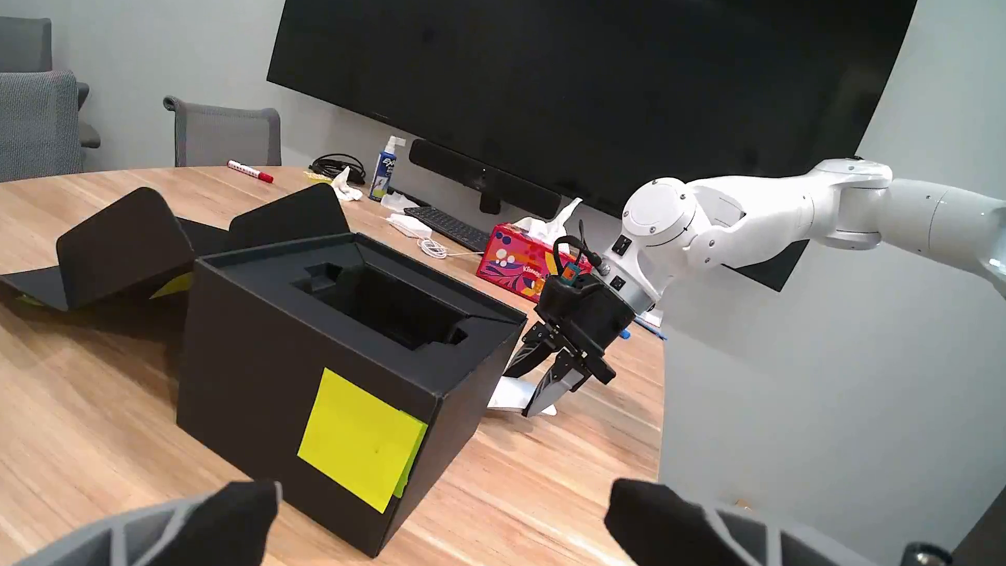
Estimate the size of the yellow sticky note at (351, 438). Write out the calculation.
True size ≈ 8.3 cm
Endpoints: (310, 415), (409, 471)
Size in the image = √((409 − 310)² + (471 − 415)²) = 114 px
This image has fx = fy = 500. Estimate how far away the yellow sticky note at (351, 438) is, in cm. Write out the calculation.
Depth = focal length × true size / size in the image = 500 × 8.3 / 114 = 36.4 cm
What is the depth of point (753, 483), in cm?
155.1
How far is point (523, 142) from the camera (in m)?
1.366
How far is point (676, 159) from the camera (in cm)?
123.8
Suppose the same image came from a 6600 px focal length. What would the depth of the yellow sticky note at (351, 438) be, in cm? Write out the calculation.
Depth = focal length × true size / size in the image = 6600 × 8.3 / 114 = 480.5 cm
